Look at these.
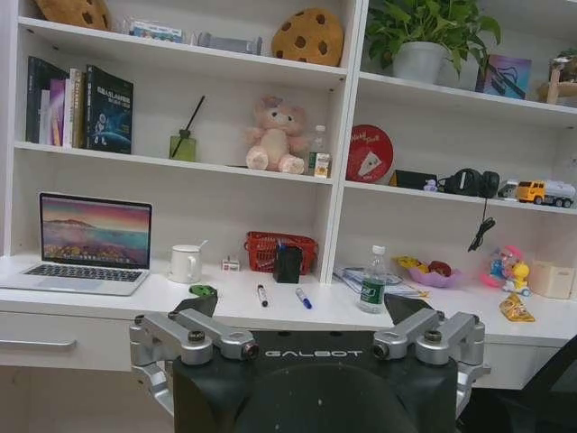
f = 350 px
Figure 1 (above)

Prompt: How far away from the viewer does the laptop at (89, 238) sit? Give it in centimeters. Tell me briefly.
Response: The laptop at (89, 238) appears at a camera distance of 99.2 cm.

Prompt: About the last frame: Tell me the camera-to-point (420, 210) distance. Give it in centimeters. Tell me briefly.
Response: Along the camera's viewing axis, point (420, 210) is 142.3 cm out.

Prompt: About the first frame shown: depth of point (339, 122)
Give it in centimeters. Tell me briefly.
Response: From where the picture was taken, point (339, 122) is about 113.0 cm away.

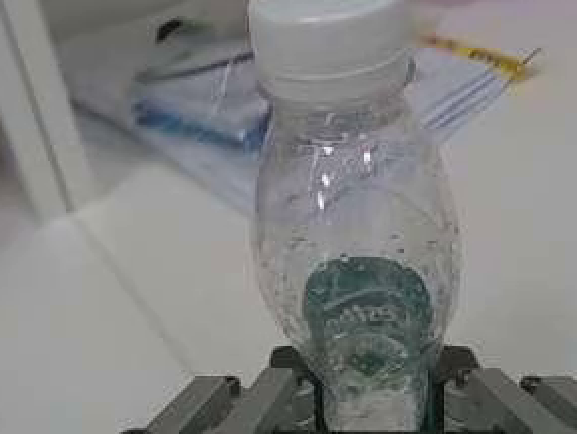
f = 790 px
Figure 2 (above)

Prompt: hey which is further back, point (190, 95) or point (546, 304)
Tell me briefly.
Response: Looking at point (190, 95) and point (546, 304), the one further back is point (190, 95).

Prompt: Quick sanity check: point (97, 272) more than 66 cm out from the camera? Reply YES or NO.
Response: NO

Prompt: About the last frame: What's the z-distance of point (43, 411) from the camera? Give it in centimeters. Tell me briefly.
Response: Relative to the camera, point (43, 411) sits at a depth of 36.8 cm.

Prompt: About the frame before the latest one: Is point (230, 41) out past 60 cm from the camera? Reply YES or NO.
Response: YES

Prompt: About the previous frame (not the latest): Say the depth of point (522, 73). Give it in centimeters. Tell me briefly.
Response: Measured from the camera, point (522, 73) is 125.0 cm away.

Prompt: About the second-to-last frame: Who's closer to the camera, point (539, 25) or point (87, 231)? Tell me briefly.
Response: In the comparison between point (539, 25) and point (87, 231), the closer to the camera is point (87, 231).

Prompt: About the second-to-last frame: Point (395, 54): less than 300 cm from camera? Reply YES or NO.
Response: YES

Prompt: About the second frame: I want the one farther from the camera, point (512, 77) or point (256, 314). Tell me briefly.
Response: Of point (512, 77) and point (256, 314), the one with the larger depth is point (512, 77).

